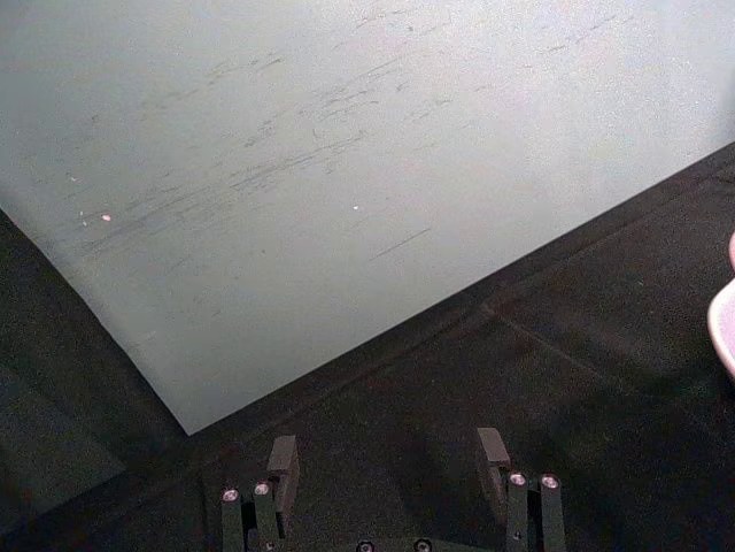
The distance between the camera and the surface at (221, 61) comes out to 0.599 meters.
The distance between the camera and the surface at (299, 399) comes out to 0.406 meters.
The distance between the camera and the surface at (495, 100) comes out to 0.749 meters.
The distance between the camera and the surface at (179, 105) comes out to 0.599 meters.
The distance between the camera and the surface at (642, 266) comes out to 0.396 meters.
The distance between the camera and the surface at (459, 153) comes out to 0.757 meters.
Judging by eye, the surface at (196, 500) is 0.349 meters from the camera.
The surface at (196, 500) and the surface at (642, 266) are 0.419 meters apart.
